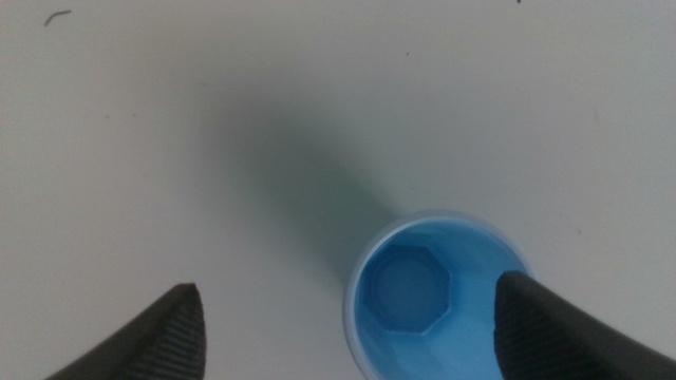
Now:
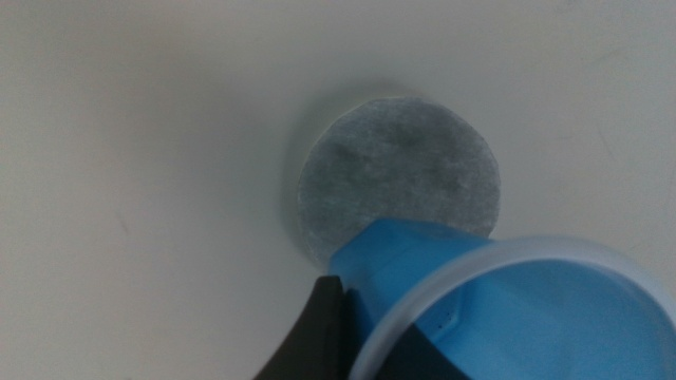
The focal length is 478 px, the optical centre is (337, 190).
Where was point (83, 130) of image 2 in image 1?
[563, 48]
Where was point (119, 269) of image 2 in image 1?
[569, 150]
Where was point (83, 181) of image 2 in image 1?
[557, 81]
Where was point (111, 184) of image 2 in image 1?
[574, 88]
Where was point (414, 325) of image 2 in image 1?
on the gripper
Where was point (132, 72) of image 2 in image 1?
[599, 17]
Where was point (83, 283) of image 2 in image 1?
[543, 153]
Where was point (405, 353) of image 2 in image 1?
on the gripper
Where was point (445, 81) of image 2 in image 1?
out of view
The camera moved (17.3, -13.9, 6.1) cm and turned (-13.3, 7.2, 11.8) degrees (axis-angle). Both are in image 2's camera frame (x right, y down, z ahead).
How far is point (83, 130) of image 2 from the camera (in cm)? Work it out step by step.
In image 1: (563, 48)
Lens distortion: small
Without the rotation = (563, 48) rotated by (13.3, -7.2, -11.8) degrees = (467, -115)
Shift in x = 467 − 83 = 384 px
Pixels from centre = 467 − 337 = 130 px
Depth = (focal length × move right − pixels from centre × move ahead) / shift = (478 × 17.3 − 130 × 6.1) / 384 = (8269.4 − 793) / 384 = 7476.4 / 384 = 19.5 cm
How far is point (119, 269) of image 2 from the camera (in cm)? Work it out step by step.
In image 1: (569, 150)
Lens distortion: small
Without the rotation = (569, 150) rotated by (13.3, -7.2, -11.8) degrees = (485, -2)
Shift in x = 485 − 119 = 366 px
Pixels from centre = 485 − 337 = 148 px
Depth = (focal length × move right − pixels from centre × move ahead) / shift = (478 × 17.3 − 148 × 6.1) / 366 = (8269.4 − 902.8) / 366 = 7366.6 / 366 = 20.1 cm
